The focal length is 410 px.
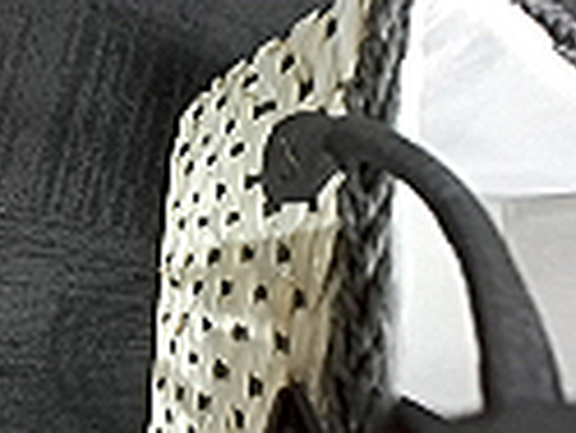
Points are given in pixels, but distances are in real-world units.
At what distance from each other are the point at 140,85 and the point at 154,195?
0.09 metres

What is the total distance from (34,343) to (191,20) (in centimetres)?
28.7

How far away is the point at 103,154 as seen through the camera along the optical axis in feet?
1.01

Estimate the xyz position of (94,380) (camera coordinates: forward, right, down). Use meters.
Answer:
(0.305, -0.150, 0.127)

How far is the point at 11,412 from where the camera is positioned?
271 mm

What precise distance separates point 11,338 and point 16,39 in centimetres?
20.7

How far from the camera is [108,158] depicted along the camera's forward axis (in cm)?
31.1

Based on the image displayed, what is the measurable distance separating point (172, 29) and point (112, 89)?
76 millimetres

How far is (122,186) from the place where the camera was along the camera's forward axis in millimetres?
318

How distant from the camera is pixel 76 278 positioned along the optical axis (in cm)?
29.6

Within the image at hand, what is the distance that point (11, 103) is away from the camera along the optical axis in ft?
0.89

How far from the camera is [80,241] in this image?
0.30 metres

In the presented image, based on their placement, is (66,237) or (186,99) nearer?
(66,237)

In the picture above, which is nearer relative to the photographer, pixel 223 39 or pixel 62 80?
pixel 62 80

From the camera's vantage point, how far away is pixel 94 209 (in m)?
0.30

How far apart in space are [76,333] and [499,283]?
0.30 m

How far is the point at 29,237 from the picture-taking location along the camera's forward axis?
0.28 meters

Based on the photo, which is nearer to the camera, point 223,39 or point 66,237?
point 66,237

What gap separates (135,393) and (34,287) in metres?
0.12

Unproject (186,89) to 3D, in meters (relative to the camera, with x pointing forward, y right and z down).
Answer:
(0.352, -0.087, -0.109)

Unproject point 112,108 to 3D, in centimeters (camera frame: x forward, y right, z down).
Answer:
(31.3, -13.6, -8.4)
